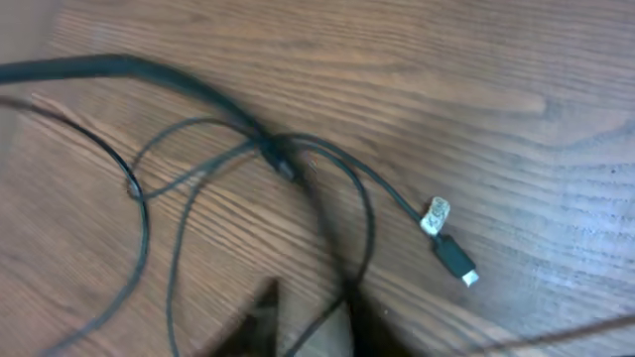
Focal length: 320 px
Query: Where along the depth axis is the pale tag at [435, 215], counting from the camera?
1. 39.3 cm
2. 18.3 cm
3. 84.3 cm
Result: 2
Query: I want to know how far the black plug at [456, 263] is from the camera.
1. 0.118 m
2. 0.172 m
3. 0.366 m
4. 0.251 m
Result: 2
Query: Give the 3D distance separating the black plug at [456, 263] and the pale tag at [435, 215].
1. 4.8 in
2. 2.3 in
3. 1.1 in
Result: 3
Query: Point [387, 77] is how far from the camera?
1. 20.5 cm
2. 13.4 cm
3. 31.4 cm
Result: 1
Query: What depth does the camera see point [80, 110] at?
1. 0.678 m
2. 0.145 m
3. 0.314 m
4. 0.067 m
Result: 3
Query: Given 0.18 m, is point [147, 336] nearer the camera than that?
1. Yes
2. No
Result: 2
